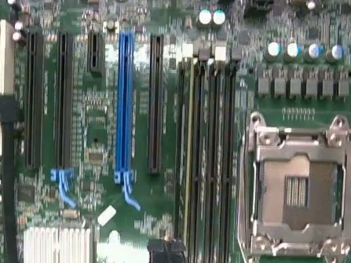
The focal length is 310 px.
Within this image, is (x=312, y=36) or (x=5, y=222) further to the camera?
(x=312, y=36)

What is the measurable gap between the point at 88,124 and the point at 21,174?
0.058 meters

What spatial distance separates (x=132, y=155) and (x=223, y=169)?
61 millimetres

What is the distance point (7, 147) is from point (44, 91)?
4.5 centimetres

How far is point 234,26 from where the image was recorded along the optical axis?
21.5 cm

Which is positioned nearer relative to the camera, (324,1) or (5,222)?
(5,222)

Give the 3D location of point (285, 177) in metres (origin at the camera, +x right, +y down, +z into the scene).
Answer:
(0.073, 0.031, 0.211)

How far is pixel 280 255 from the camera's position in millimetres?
212

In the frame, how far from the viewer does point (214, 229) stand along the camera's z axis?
207 mm

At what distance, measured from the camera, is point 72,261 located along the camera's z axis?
19.4cm

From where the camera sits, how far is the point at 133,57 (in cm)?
20.7

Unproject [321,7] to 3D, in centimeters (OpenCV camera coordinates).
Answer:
(9.7, -8.3, 21.9)

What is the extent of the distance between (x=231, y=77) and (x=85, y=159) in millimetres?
111

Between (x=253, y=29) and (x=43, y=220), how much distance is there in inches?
7.58

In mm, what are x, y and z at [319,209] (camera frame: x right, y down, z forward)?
(96, 52, 212)

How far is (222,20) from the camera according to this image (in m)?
0.206

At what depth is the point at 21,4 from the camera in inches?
8.06

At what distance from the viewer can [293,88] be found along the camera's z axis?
0.687ft

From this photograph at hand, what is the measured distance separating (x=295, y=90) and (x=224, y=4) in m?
0.074

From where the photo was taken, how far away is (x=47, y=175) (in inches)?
8.00
